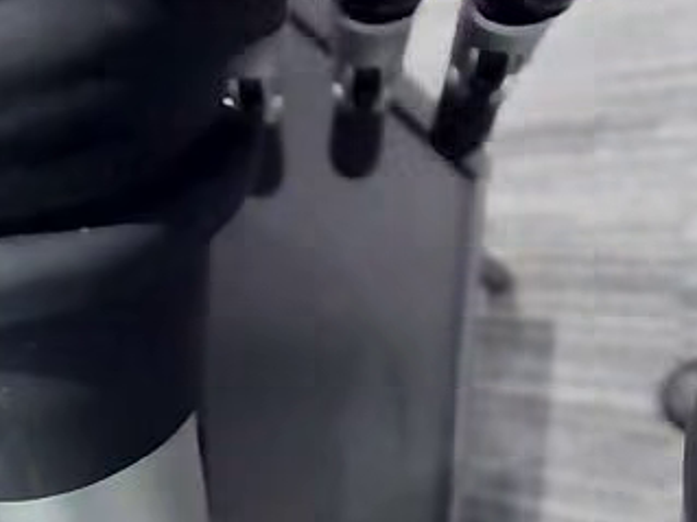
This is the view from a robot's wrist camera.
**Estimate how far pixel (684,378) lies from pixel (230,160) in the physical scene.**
Somewhere around 54.9 cm.

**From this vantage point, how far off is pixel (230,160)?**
It's about 6.8 cm away.

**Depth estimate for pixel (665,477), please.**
I'd estimate 54.1 cm.

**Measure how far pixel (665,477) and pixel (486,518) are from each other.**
Around 14.8 cm.

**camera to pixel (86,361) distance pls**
It's 6.5 cm away.

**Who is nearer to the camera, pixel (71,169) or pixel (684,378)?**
Pixel (71,169) is the nearer one.

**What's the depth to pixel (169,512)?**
Maybe 8.8 cm.

